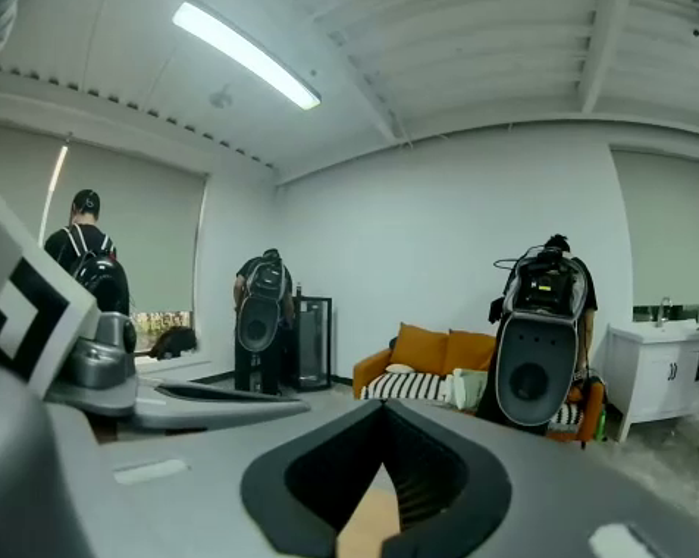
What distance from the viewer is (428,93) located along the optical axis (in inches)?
61.37

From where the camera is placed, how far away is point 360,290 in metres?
2.358

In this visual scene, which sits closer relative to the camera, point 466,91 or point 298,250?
point 466,91

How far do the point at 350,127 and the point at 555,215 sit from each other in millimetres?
2177

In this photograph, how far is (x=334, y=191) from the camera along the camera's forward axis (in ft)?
8.679

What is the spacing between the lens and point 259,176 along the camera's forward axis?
2.911 metres

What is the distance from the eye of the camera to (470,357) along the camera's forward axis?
1.451 meters

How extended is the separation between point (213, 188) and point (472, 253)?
3.001m

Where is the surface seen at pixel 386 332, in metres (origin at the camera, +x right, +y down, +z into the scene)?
(0.368, 0.539, 2.156)

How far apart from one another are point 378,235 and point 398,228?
0.236m

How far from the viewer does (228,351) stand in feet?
8.488

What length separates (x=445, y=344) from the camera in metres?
1.640

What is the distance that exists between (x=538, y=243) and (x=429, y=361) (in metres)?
1.349

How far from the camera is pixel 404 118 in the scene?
1929 mm

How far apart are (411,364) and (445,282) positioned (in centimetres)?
78.6

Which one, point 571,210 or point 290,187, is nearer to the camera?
point 571,210

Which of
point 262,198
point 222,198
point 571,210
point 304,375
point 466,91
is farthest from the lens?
point 262,198

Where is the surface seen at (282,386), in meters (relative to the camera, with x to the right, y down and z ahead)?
(-0.786, 1.206, 2.359)

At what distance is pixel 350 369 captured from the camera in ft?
7.807

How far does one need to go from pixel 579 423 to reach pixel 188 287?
12.070 feet

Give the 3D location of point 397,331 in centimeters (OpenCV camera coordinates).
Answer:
(46.1, 51.3, 209.4)

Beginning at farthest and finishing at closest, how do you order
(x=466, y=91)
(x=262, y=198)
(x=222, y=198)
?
1. (x=262, y=198)
2. (x=222, y=198)
3. (x=466, y=91)

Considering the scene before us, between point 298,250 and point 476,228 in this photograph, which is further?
point 298,250
